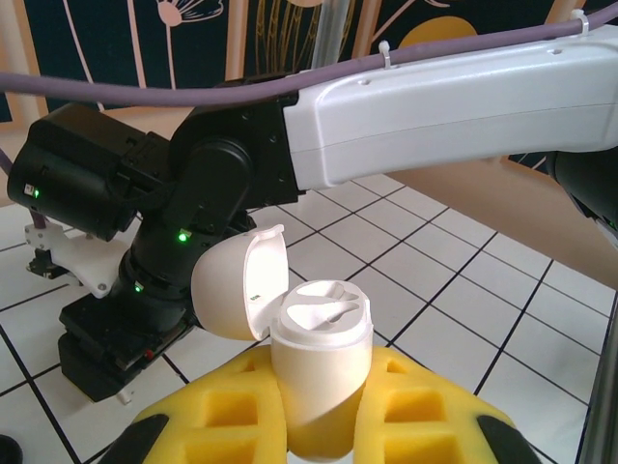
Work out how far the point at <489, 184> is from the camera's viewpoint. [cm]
75.2 cm
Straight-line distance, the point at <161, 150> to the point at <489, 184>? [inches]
27.0 in
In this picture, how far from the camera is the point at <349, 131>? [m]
0.195 m
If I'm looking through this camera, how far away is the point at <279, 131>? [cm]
18.9 cm
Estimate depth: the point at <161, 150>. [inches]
9.3 in
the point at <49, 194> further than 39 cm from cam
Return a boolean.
false
